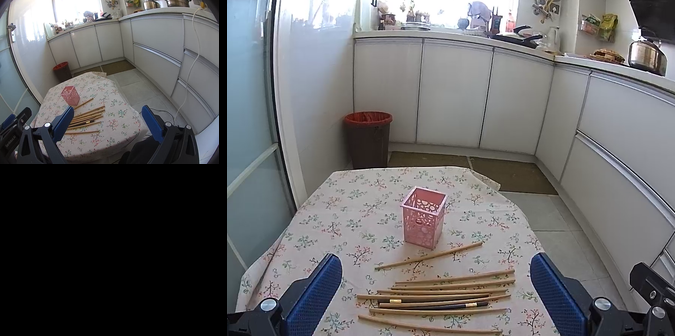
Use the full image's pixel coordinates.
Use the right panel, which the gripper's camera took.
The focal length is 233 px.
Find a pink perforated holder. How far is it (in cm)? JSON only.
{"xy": [424, 217], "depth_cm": 44.5}
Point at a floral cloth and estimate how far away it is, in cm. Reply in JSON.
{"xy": [347, 209], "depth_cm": 57.2}
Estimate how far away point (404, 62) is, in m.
1.16
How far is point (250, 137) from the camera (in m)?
0.35
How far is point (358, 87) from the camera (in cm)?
123.3
